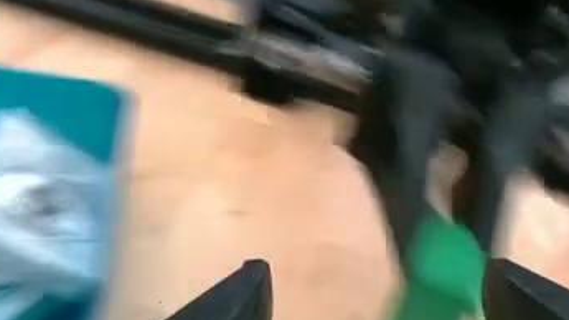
Is pixel <261, 315> or pixel <225, 155> the nearer one? pixel <261, 315>
Depth reading at pixel <429, 86>? Use inches. Just the number. 7.5
Guess how far pixel <116, 301> is from the lens. Use inches. Just the number. 11.4
Where along the depth axis is pixel <264, 86>, counting from the camera? Use inches. Just the number. 9.1
What depth does the camera see pixel <263, 230> at? Use inches. Just the number. 14.2
From where this photo was taken, how far away is pixel <498, 55>? Use inches. Just the number. 8.1
How much is the distance from pixel <225, 155> to pixel <264, 86>? Use inches. Just the number. 7.5
